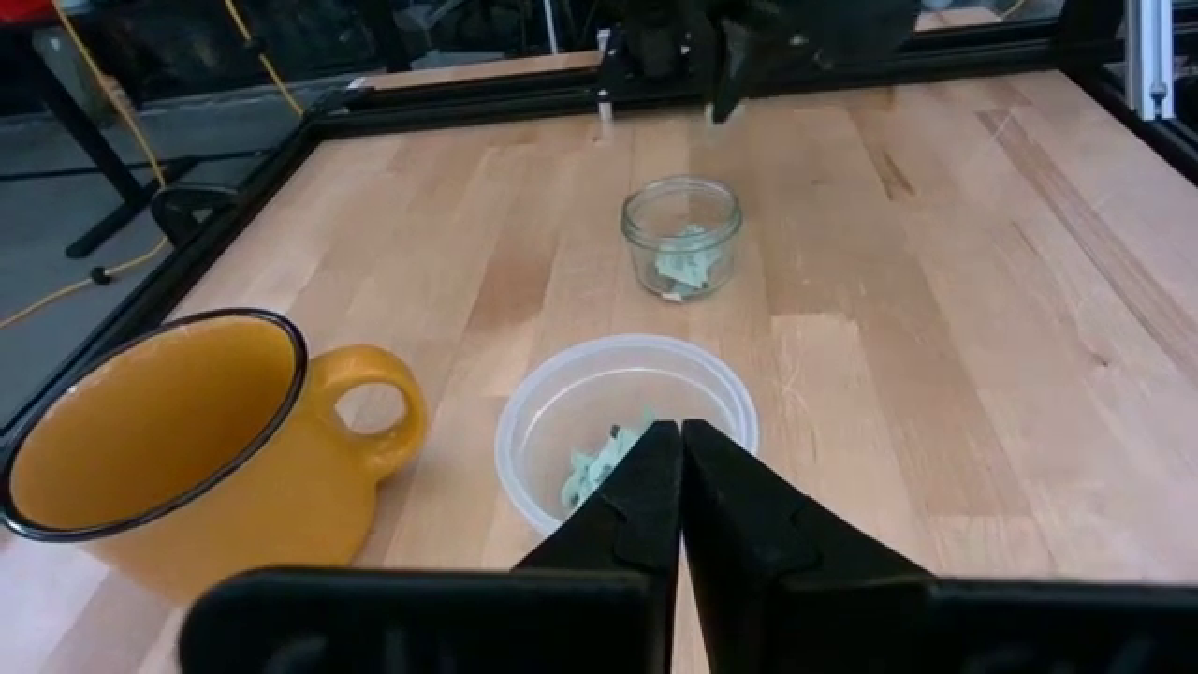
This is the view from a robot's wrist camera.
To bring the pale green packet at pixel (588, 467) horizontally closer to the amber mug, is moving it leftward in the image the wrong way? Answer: no
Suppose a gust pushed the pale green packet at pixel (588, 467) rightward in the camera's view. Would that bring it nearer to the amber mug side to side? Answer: no
